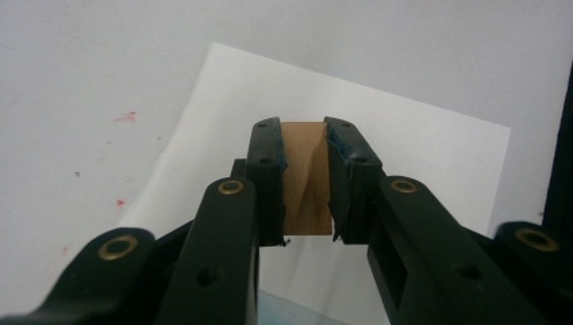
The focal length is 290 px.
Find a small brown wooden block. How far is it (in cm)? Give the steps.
Location: (304, 176)
Edges: (305, 121), (308, 232)
Size in the image = √((308 − 305)² + (232 − 121)²) = 111 px
True size ≈ 3.7 cm
Distance = focal length × true size / size in the image = 290 × 3.7 / 111 = 9.7 cm
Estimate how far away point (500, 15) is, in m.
0.138
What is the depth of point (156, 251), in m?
0.063
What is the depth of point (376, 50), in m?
0.140
